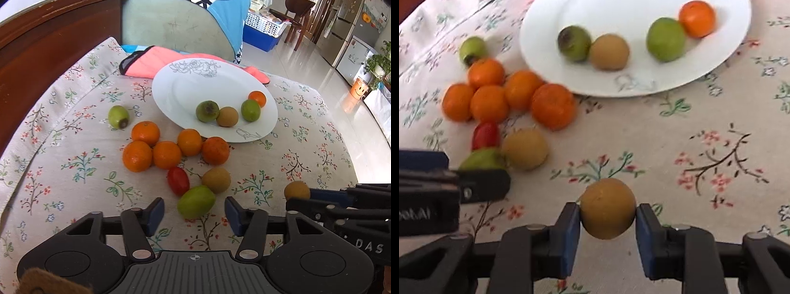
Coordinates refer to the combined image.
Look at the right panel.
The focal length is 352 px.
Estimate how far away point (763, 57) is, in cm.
25.3
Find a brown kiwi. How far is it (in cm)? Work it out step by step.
Position in the image: (607, 208)
Edges: (595, 183), (620, 235)
Size in pixels = √((620 - 595)² + (235 - 183)²) = 58 px
Real size ≈ 2.4 cm
Distance = focal length · real size / size in pixels = 352 · 2.4 / 58 = 14.6 cm
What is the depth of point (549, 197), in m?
0.217
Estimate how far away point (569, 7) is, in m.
0.328
